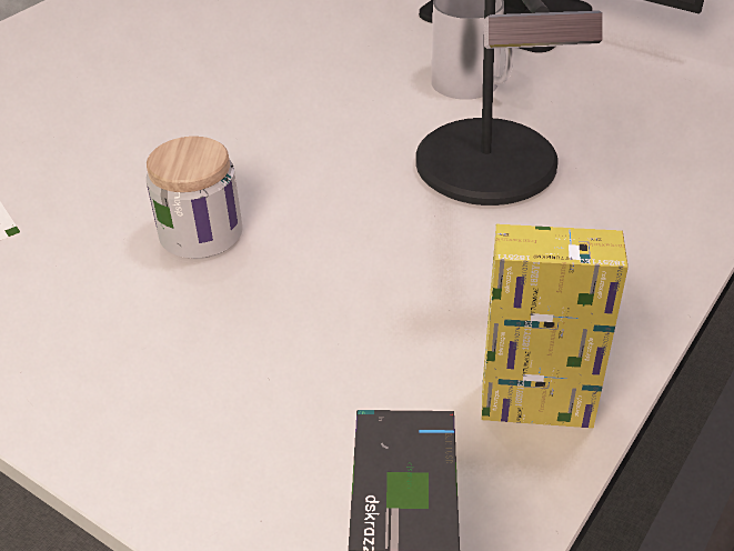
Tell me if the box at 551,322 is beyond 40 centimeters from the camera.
Yes
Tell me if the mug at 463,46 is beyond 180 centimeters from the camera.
No
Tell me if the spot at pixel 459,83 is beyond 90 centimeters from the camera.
Yes
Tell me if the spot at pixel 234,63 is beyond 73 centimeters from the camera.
Yes
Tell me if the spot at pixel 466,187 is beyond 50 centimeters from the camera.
Yes
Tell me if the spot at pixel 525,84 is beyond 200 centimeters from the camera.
No
